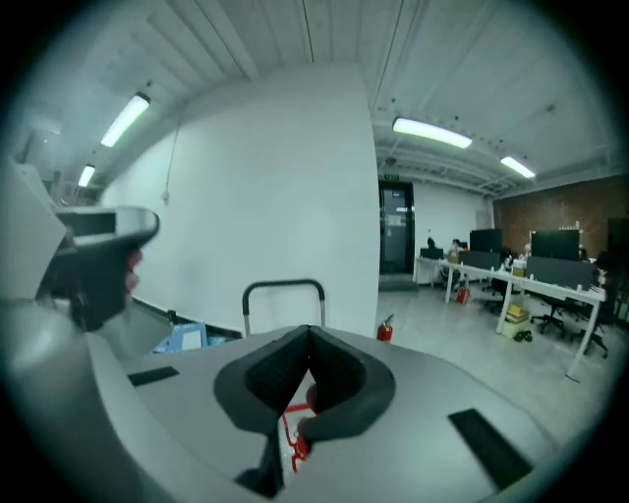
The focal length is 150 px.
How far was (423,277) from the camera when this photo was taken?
3267mm

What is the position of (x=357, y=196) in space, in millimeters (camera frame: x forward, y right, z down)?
(915, 284, -367)

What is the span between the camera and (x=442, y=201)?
2974 millimetres

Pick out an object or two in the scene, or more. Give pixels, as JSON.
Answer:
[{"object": "red cap", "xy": [313, 397]}]

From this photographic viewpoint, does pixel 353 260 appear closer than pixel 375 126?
Yes

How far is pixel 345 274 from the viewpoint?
963 millimetres

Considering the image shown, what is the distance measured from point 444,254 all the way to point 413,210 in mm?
1278

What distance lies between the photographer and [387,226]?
10.543 feet

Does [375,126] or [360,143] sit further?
[375,126]

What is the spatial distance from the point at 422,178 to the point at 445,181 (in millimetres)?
668

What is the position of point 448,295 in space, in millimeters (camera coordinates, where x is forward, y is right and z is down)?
(2143, 2497, 778)

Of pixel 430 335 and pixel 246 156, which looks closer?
pixel 246 156

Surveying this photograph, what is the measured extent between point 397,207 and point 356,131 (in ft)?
9.359

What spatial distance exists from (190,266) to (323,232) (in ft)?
3.858

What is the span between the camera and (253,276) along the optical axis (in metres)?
1.021

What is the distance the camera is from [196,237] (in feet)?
3.436

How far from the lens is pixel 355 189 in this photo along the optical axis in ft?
2.989

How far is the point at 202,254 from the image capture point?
105.2 cm
